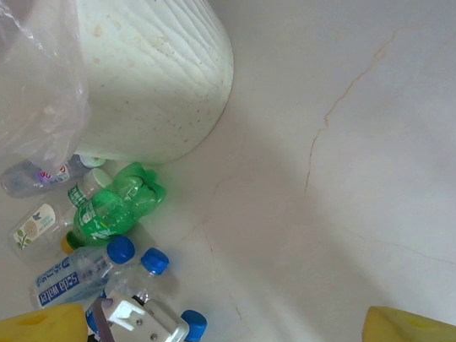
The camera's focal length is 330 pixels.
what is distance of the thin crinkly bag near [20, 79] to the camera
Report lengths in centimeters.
18.1
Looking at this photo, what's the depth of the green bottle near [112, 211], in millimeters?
386
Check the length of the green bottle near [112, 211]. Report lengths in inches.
6.3
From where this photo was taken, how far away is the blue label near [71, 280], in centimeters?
40.5
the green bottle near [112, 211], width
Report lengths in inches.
2.3
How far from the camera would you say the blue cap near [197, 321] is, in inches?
14.2
